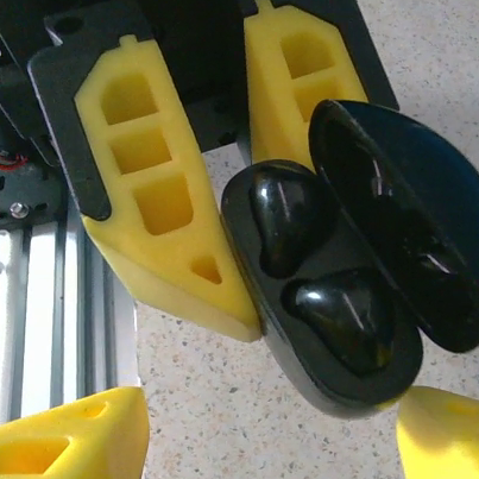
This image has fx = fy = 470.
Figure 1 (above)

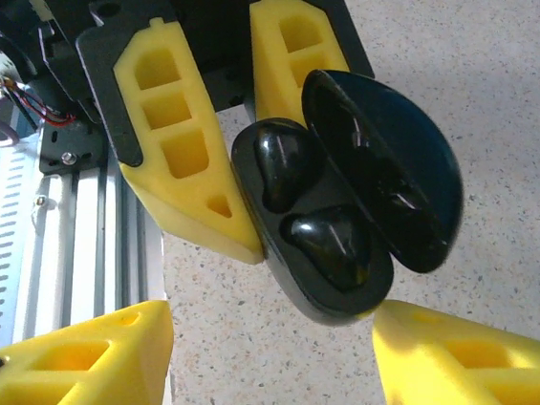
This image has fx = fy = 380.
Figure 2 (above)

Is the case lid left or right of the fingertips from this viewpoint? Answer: right
